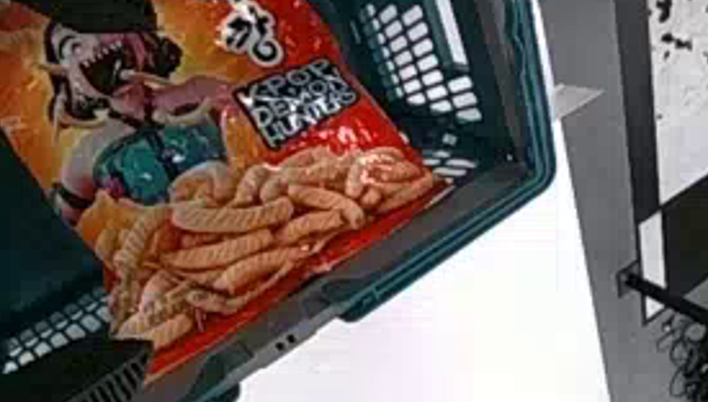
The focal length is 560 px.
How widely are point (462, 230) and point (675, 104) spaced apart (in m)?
1.748

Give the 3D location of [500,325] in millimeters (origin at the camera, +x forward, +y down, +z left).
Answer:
(519, 116, -136)

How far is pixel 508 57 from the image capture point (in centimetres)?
23.9

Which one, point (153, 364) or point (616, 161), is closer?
point (153, 364)

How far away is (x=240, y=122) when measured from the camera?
0.818 ft

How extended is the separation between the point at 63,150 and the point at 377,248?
5.72 inches

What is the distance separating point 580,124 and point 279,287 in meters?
1.479

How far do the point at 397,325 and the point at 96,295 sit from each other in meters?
0.235

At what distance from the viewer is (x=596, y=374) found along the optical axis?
61.0 cm

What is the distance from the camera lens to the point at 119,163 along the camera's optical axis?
0.786 ft

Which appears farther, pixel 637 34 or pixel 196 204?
pixel 637 34

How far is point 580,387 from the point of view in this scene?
0.604 meters

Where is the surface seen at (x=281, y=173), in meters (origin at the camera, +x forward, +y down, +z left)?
(0.248, -0.012, 0.032)

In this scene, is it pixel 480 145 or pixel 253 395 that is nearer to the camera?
pixel 480 145

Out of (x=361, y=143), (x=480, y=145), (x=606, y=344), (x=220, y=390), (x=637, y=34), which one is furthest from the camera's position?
(x=606, y=344)

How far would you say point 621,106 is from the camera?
1592 mm

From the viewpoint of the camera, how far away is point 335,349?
44.7 centimetres

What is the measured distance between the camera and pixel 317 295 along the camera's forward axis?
0.251 meters

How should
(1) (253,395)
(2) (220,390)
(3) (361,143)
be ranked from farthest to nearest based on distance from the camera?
(1) (253,395) > (3) (361,143) > (2) (220,390)

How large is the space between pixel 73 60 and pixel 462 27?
6.96 inches

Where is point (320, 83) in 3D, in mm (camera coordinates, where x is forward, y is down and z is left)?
(263, -56, 16)

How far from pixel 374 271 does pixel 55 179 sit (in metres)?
0.145

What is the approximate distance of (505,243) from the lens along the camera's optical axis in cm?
48.8
